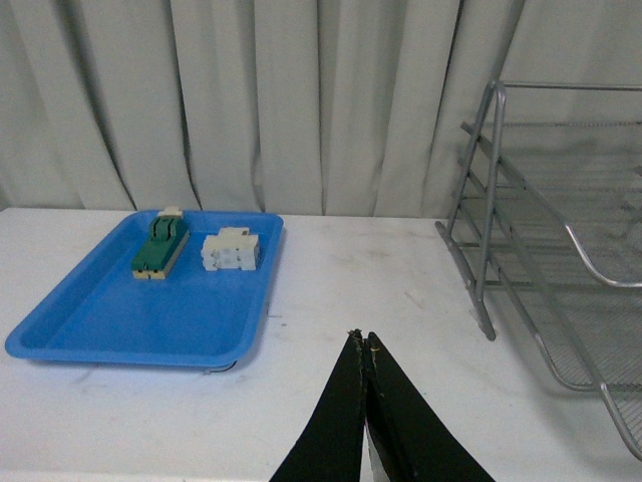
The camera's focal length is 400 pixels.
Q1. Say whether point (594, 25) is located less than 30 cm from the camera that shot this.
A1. no

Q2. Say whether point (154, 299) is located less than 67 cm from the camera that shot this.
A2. yes

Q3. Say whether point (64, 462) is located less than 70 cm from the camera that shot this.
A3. yes

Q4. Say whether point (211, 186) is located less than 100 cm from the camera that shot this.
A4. yes

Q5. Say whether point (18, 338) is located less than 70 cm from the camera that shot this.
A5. yes

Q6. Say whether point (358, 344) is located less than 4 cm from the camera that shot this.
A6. no

